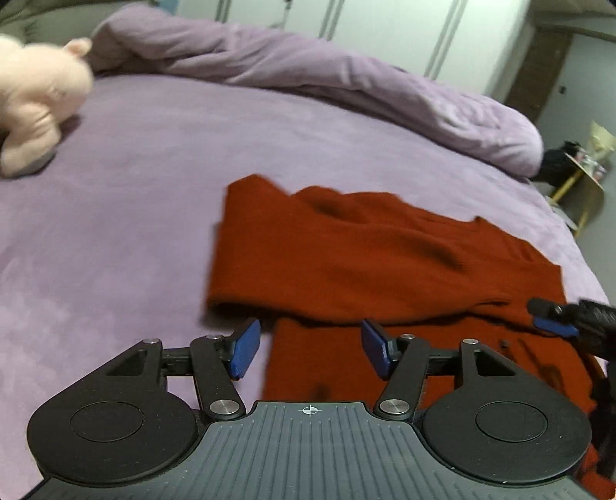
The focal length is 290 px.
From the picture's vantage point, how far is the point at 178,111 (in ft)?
1.498

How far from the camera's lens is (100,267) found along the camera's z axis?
0.660 feet

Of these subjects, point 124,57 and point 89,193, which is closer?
point 89,193

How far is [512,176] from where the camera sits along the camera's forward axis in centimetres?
74.3

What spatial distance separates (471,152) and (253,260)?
78.9 cm

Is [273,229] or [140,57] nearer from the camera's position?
[273,229]

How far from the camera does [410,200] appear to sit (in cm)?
40.7

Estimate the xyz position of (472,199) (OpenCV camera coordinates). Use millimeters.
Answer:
(318, -108, 486)

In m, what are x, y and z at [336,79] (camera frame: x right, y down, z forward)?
(0.073, -0.456, 0.649)

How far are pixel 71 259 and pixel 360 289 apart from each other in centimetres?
26.1

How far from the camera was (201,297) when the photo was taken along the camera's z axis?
213mm

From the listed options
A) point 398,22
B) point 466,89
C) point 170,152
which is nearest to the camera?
point 170,152

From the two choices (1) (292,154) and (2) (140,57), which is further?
(2) (140,57)

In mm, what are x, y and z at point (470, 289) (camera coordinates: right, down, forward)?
(166, 36, 261)

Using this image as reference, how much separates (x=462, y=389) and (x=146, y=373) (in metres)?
0.090

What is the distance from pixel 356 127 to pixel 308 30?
5.084 feet

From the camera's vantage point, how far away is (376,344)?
0.114 meters

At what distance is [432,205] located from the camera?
417 mm

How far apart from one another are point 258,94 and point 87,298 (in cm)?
61.6

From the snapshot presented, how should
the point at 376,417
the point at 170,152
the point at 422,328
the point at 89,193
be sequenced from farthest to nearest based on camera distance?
the point at 170,152 → the point at 89,193 → the point at 422,328 → the point at 376,417

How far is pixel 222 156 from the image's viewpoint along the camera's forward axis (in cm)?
36.9

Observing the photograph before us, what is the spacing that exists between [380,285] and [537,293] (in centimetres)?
27.2

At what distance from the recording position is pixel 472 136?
69.0 centimetres
